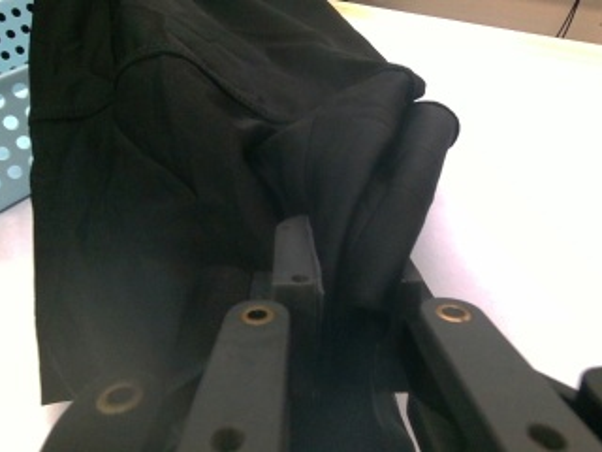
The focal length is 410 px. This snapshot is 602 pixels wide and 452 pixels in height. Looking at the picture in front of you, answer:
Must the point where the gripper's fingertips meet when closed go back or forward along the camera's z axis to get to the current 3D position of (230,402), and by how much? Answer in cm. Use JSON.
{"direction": "back", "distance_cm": 5.9}

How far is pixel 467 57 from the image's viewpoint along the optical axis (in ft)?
1.275

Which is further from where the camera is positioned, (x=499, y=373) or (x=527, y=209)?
(x=527, y=209)

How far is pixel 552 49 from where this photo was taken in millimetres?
419

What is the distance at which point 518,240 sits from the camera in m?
0.230

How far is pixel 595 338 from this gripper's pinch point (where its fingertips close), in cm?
15.4

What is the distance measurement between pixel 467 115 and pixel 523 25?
1221 mm

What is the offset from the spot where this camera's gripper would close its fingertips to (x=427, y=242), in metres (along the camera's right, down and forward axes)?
(0.066, 0.003, 0.122)

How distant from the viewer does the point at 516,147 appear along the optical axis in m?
0.288

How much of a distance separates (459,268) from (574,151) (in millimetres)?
138

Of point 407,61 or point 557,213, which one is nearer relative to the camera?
point 557,213

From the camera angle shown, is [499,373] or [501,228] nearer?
[499,373]

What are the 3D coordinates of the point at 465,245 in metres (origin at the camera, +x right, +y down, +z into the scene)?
(0.092, 0.011, 0.230)

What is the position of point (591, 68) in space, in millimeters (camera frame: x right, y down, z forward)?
(250, -135, 354)

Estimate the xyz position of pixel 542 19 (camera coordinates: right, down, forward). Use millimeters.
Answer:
(723, -617, 1227)

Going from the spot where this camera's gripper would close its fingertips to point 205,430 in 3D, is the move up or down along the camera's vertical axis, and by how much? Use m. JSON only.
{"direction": "down", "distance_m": 0.019}

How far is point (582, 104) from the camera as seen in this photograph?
0.318m

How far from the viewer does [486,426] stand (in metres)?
0.049

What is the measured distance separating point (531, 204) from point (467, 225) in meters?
0.044

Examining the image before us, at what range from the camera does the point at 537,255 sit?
0.222m

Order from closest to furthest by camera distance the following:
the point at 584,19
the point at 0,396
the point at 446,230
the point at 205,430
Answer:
the point at 205,430 < the point at 0,396 < the point at 446,230 < the point at 584,19

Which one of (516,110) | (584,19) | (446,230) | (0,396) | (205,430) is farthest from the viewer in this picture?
(584,19)

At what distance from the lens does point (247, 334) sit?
0.220ft

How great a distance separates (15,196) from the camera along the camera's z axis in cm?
28.5

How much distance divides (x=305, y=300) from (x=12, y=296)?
0.224 meters

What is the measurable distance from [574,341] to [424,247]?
82 millimetres

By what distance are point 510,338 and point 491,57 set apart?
299mm
